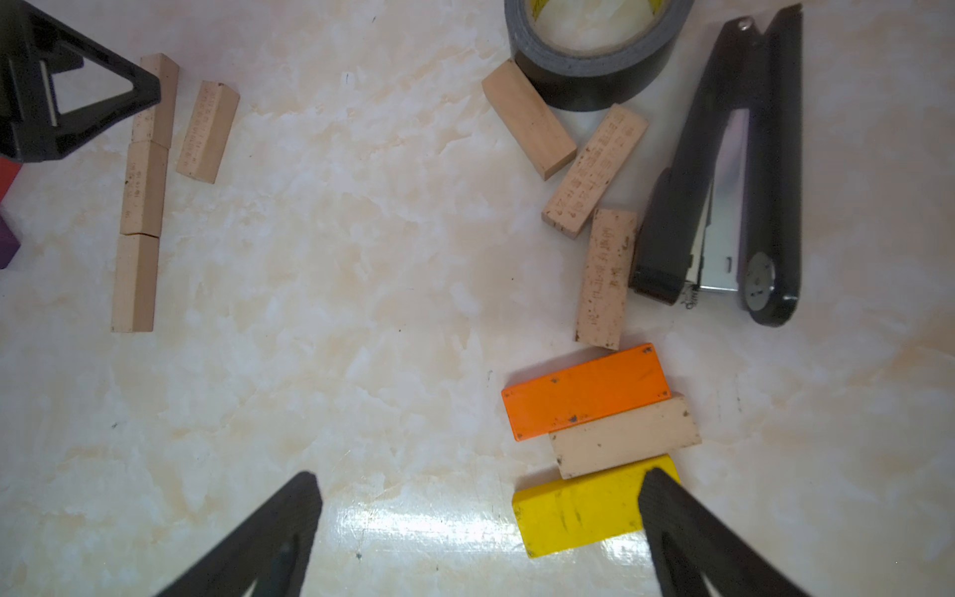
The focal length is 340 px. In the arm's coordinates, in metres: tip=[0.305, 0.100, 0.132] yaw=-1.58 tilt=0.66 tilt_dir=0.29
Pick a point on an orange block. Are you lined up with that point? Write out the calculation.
Orange block: pixel (586, 389)
Spot straight below the gripper: (516, 422)
Offset right in the picture ≈ 0.041 m
Offset up in the picture ≈ 0.018 m
Picture right, in the arm's axes = (cos(yaw), sin(yaw)) = (cos(-1.58), sin(-1.58)) = (-0.009, -1.000)
Picture up, in the arm's axes = (-sin(yaw), cos(yaw)) = (1.000, -0.009)
Move = offset right × picture right + offset up × picture up = 0.041 × (-0.009, -1.000) + 0.018 × (1.000, -0.009) = (0.018, -0.041) m
Goal = tip + move = (0.305, 0.100) + (0.018, -0.041) = (0.323, 0.059) m
Distance to move = √(0.018² + (-0.041)²) = 0.045 m
Lined up (within 0.02 m)? 0.045 ≥ 0.02, so no
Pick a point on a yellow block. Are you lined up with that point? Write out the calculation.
Yellow block: pixel (573, 509)
Spot straight below the gripper: (516, 422)
Offset right in the picture ≈ 0.031 m
Offset up in the picture ≈ -0.042 m
Picture right, in the arm's axes = (cos(yaw), sin(yaw)) = (cos(-1.58), sin(-1.58)) = (-0.009, -1.000)
Picture up, in the arm's axes = (-sin(yaw), cos(yaw)) = (1.000, -0.009)
Move = offset right × picture right + offset up × picture up = 0.031 × (-0.009, -1.000) + (-0.042) × (1.000, -0.009) = (-0.042, -0.031) m
Goal = tip + move = (0.305, 0.100) + (-0.042, -0.031) = (0.263, 0.069) m
Distance to move = √((-0.042)² + (-0.031)²) = 0.052 m
Lined up (within 0.02 m)? 0.052 ≥ 0.02, so no
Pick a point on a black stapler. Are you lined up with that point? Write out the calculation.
Black stapler: pixel (724, 170)
Spot straight below the gripper: (516, 422)
Offset right in the picture ≈ 0.114 m
Offset up in the picture ≈ 0.127 m
Picture right, in the arm's axes = (cos(yaw), sin(yaw)) = (cos(-1.58), sin(-1.58)) = (-0.009, -1.000)
Picture up, in the arm's axes = (-sin(yaw), cos(yaw)) = (1.000, -0.009)
Move = offset right × picture right + offset up × picture up = 0.114 × (-0.009, -1.000) + 0.127 × (1.000, -0.009) = (0.126, -0.115) m
Goal = tip + move = (0.305, 0.100) + (0.126, -0.115) = (0.431, -0.015) m
Distance to move = √(0.126² + (-0.115)²) = 0.171 m
Lined up (within 0.02 m)? 0.171 ≥ 0.02, so no
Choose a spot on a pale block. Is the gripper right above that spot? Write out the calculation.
Pale block: pixel (625, 437)
Spot straight below the gripper: (516, 422)
Offset right in the picture ≈ 0.060 m
Offset up in the picture ≈ -0.004 m
Picture right, in the arm's axes = (cos(yaw), sin(yaw)) = (cos(-1.58), sin(-1.58)) = (-0.009, -1.000)
Picture up, in the arm's axes = (-sin(yaw), cos(yaw)) = (1.000, -0.009)
Move = offset right × picture right + offset up × picture up = 0.060 × (-0.009, -1.000) + (-0.004) × (1.000, -0.009) = (-0.005, -0.060) m
Goal = tip + move = (0.305, 0.100) + (-0.005, -0.060) = (0.300, 0.040) m
Distance to move = √((-0.005)² + (-0.060)²) = 0.060 m
Lined up (within 0.02 m)? 0.060 ≥ 0.02, so no
